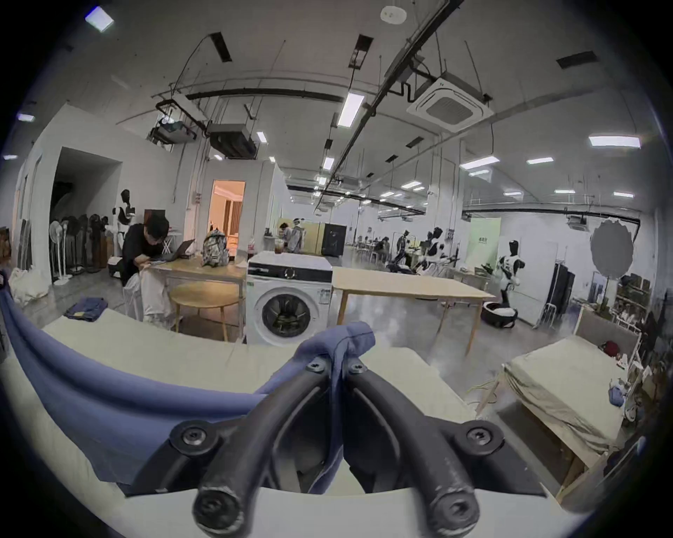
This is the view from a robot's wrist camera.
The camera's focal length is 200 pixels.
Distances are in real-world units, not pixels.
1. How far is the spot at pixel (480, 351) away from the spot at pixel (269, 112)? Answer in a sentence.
Going straight from the spot at pixel (480, 351) to the spot at pixel (269, 112) covers 8.52 m.
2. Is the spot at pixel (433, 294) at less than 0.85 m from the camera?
No.
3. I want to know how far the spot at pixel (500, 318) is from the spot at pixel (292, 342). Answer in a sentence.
The spot at pixel (500, 318) and the spot at pixel (292, 342) sit about 3.45 m from each other.
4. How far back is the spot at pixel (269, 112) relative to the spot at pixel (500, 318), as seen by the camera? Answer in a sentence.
The front-to-back separation from the spot at pixel (500, 318) back to the spot at pixel (269, 112) is 2.70 m.
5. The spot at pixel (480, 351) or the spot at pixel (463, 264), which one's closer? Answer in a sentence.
Of the spot at pixel (480, 351) and the spot at pixel (463, 264), the one nearer the lens is the spot at pixel (480, 351).
